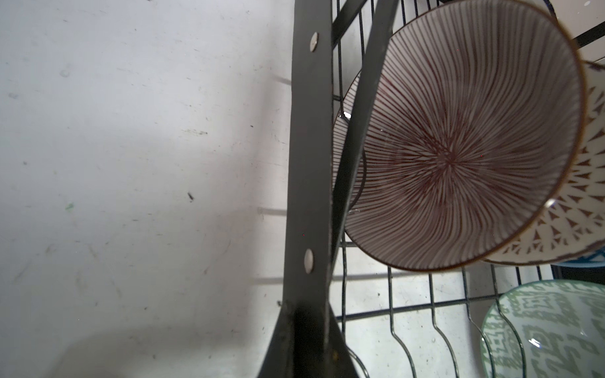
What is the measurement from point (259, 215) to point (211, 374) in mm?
79

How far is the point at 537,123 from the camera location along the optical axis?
83mm

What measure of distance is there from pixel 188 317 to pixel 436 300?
0.174 m

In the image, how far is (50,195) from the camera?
10.5 centimetres

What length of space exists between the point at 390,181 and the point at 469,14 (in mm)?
85

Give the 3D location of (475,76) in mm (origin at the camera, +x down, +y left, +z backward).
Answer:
(-51, -83, -104)

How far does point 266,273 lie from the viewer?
0.136 metres

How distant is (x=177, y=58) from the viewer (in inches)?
5.39

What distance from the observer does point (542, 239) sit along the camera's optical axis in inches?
4.63

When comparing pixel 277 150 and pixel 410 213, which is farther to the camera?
pixel 277 150

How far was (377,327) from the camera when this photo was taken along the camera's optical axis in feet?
0.513

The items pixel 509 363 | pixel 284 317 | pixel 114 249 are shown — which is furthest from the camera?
pixel 509 363

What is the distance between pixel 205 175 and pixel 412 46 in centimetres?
13.5

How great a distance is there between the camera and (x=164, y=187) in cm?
12.3

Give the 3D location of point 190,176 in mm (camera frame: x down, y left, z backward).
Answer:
(-7, 64, -128)

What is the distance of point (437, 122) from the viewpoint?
0.421ft

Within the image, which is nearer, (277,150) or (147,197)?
(147,197)

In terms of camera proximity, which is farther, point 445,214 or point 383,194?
point 383,194

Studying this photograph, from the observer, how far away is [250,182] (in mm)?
141

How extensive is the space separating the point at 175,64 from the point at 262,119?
0.059 metres

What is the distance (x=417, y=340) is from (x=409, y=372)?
20 millimetres

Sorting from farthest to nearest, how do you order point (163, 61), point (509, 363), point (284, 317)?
point (509, 363) > point (163, 61) > point (284, 317)

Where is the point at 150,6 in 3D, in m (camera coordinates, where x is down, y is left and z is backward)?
(-0.105, 0.094, -0.136)
